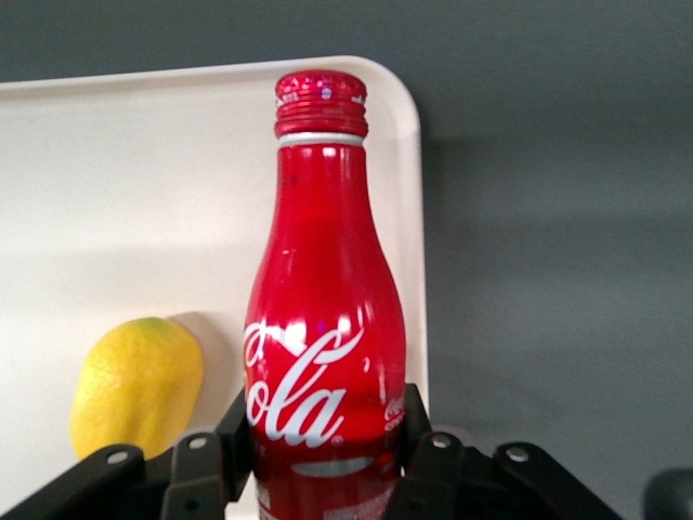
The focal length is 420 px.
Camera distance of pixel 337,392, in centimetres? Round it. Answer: around 11 cm
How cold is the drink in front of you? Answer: I can't tell from a photo.
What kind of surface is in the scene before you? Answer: There is a pale, round-cornered tray on a plain dark grey surface.
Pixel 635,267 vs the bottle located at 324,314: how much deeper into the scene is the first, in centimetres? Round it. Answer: around 10 cm
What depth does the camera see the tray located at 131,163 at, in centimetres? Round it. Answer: around 22 cm
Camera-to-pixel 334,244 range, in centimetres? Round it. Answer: around 11 cm
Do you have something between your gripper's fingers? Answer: Yes, it looks that way.
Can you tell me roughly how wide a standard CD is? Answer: About 12 centimetres.
